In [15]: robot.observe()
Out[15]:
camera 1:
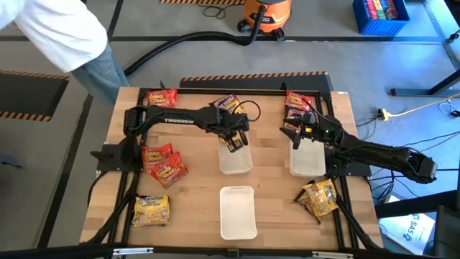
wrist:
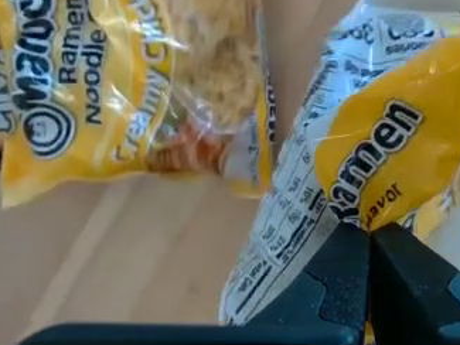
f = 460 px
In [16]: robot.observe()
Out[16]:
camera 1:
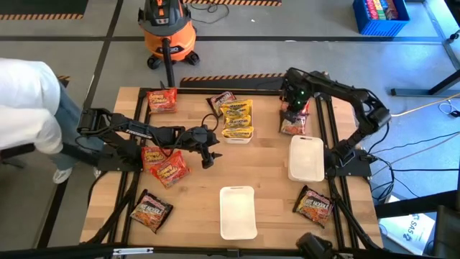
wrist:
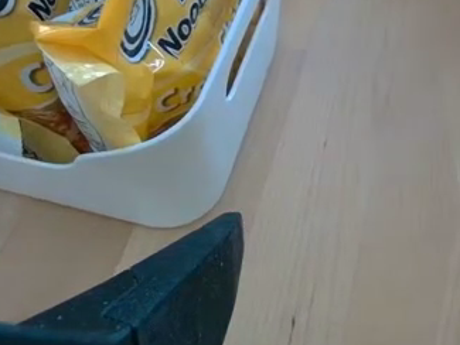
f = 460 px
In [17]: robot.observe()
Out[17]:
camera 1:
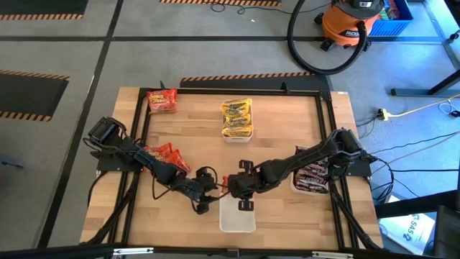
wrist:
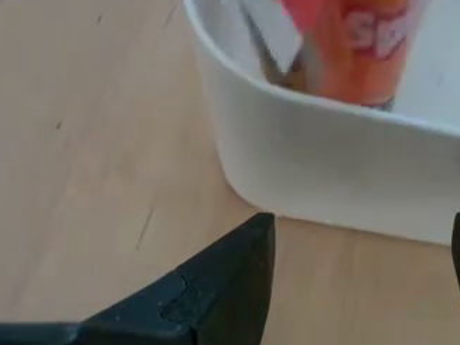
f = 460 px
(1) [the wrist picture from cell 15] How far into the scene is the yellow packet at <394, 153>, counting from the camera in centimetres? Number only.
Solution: 9.2
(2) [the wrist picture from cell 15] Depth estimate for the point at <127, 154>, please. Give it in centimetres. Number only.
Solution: 19.3
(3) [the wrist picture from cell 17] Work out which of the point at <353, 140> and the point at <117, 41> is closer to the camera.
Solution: point at <353, 140>
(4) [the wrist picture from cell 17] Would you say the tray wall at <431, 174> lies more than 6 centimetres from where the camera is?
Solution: yep
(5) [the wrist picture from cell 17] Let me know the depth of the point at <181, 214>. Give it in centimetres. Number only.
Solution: 15.6
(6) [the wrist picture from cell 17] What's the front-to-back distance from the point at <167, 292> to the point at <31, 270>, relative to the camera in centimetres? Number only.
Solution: 7.7
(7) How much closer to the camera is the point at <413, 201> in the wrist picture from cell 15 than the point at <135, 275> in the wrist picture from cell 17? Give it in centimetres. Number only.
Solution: 5.8
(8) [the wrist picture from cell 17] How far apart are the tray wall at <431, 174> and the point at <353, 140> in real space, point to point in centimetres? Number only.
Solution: 2.3
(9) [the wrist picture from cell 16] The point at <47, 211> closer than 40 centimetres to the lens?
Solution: yep
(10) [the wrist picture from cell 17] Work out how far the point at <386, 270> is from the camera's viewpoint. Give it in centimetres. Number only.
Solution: 15.1
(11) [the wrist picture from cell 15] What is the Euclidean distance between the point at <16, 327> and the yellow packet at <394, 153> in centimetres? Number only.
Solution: 23.9
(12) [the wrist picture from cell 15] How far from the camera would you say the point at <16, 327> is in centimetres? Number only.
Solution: 26.5
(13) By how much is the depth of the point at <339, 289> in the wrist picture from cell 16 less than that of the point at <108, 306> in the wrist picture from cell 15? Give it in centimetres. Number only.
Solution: 7.0
